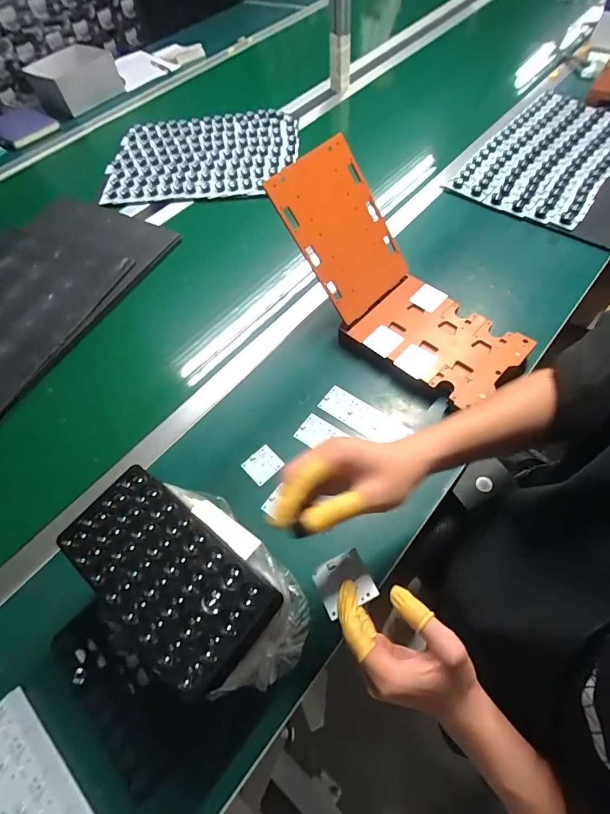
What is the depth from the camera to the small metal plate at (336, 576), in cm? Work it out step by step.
Opposite edges: (322, 602), (371, 576)
Real span across the view ≈ 4.9 cm
Span in the image = √((371 − 322)² + (602 − 576)²) = 55 px
Focal length ≈ 380 px
Depth = focal length × real span / span in the image = 380 × 4.9 / 55 = 33.9 cm
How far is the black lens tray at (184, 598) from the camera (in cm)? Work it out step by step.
Opposite edges: (80, 514), (237, 664)
Real span across the view ≈ 19.6 cm
Span in the image = √((237 − 80)² + (664 − 514)²) = 217 px
Depth = focal length × real span / span in the image = 380 × 19.6 / 217 = 34.3 cm
